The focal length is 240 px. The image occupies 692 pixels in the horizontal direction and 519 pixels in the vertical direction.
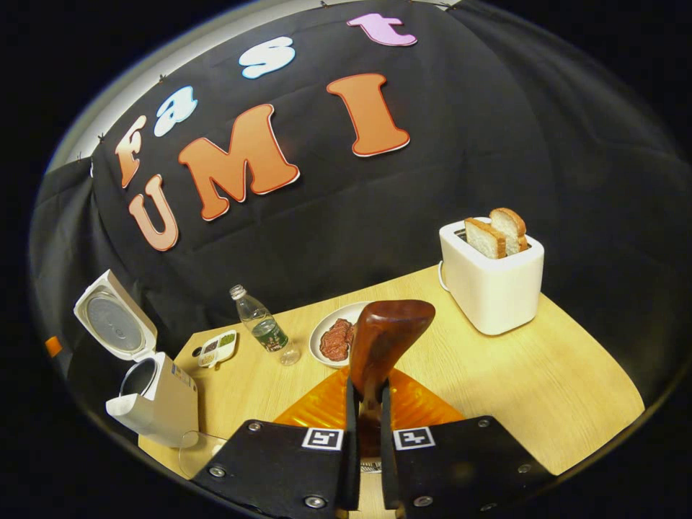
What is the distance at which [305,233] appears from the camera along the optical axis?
66.5cm

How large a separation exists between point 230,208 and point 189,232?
0.697 feet

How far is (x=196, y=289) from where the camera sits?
0.809 metres

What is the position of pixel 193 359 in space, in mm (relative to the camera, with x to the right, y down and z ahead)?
(-544, 385, 607)

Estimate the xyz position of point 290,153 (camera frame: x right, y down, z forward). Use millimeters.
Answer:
(-155, -324, 558)

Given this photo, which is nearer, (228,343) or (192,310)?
(228,343)

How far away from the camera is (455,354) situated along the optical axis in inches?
12.61

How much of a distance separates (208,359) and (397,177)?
81.9 cm

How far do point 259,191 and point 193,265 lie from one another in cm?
43.7

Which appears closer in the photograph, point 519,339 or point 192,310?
point 519,339

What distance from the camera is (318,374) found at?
403 millimetres

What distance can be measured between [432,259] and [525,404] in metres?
0.550

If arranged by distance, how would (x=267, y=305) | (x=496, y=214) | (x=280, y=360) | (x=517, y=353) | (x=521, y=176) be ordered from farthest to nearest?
(x=267, y=305)
(x=521, y=176)
(x=280, y=360)
(x=496, y=214)
(x=517, y=353)

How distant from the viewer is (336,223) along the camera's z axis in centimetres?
64.7

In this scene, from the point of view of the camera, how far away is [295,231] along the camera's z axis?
2.176 ft

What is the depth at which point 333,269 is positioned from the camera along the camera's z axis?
28.07 inches

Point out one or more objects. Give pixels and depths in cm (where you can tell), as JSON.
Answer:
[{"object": "small bottle", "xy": [259, 324], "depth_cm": 41.8}, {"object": "divided dish", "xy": [216, 348], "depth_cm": 60.2}, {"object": "cooker", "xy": [155, 403]}, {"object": "wooden table", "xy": [551, 389]}, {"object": "clear glass bowl", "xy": [198, 450]}, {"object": "brown wooden spoon", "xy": [389, 335], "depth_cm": 8.1}]

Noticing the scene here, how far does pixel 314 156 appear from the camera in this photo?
0.561 m
